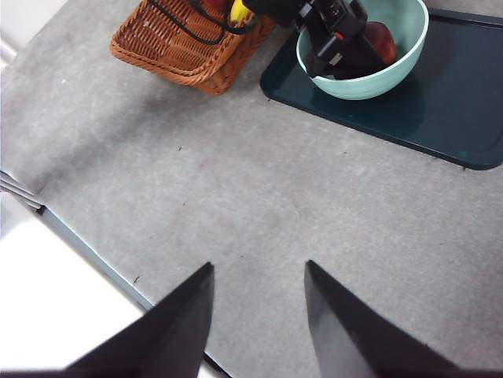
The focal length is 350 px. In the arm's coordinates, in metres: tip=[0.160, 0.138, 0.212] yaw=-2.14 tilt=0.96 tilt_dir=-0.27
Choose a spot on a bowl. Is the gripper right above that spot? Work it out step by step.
Bowl: at (405, 17)
Going straight down, the gripper lands at: (349, 343)
Error right in the picture ≈ 0.096 m
Error up in the picture ≈ 0.281 m
Picture right, in the arm's axes = (cos(yaw), sin(yaw)) = (cos(-2.14), sin(-2.14)) = (-0.539, -0.842)
Picture up, in the arm's axes = (-sin(yaw), cos(yaw)) = (0.842, -0.539)
Move = error right × picture right + error up × picture up = 0.096 × (-0.539, -0.842) + 0.281 × (0.842, -0.539) = (0.185, -0.232) m
New position = tip + move = (0.160, 0.138) + (0.185, -0.232) = (0.345, -0.094) m
Length of the move = √(0.185² + (-0.232)²) = 0.297 m
Lined up (within 0.02 m)? 0.297 ≥ 0.02, so no
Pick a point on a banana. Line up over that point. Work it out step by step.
Banana: at (236, 12)
Going straight down, the gripper lands at: (349, 343)
Error right in the picture ≈ -0.078 m
Error up in the picture ≈ 0.356 m
Picture right, in the arm's axes = (cos(yaw), sin(yaw)) = (cos(-2.14), sin(-2.14)) = (-0.539, -0.842)
Picture up, in the arm's axes = (-sin(yaw), cos(yaw)) = (0.842, -0.539)
Move = error right × picture right + error up × picture up = -0.078 × (-0.539, -0.842) + 0.356 × (0.842, -0.539) = (0.342, -0.126) m
New position = tip + move = (0.160, 0.138) + (0.342, -0.126) = (0.502, 0.012) m
Length of the move = √(0.342² + (-0.126)²) = 0.364 m
Already lined up (within 0.02 m)? 0.364 ≥ 0.02, so no
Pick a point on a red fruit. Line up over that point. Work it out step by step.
Red fruit: at (378, 33)
Going straight down, the gripper lands at: (349, 343)
Error right in the picture ≈ 0.066 m
Error up in the picture ≈ 0.247 m
Picture right, in the arm's axes = (cos(yaw), sin(yaw)) = (cos(-2.14), sin(-2.14)) = (-0.539, -0.842)
Picture up, in the arm's axes = (-sin(yaw), cos(yaw)) = (0.842, -0.539)
Move = error right × picture right + error up × picture up = 0.066 × (-0.539, -0.842) + 0.247 × (0.842, -0.539) = (0.172, -0.189) m
New position = tip + move = (0.160, 0.138) + (0.172, -0.189) = (0.332, -0.051) m
Length of the move = √(0.172² + (-0.189)²) = 0.256 m
Already lined up (within 0.02 m)? 0.256 ≥ 0.02, so no
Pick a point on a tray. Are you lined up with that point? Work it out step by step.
Tray: at (442, 113)
Going straight down, the gripper lands at: (349, 343)
Error right in the picture ≈ 0.109 m
Error up in the picture ≈ 0.191 m
Picture right, in the arm's axes = (cos(yaw), sin(yaw)) = (cos(-2.14), sin(-2.14)) = (-0.539, -0.842)
Picture up, in the arm's axes = (-sin(yaw), cos(yaw)) = (0.842, -0.539)
Move = error right × picture right + error up × picture up = 0.109 × (-0.539, -0.842) + 0.191 × (0.842, -0.539) = (0.102, -0.195) m
New position = tip + move = (0.160, 0.138) + (0.102, -0.195) = (0.262, -0.057) m
Length of the move = √(0.102² + (-0.195)²) = 0.220 m
Lined up (within 0.02 m)? 0.220 ≥ 0.02, so no
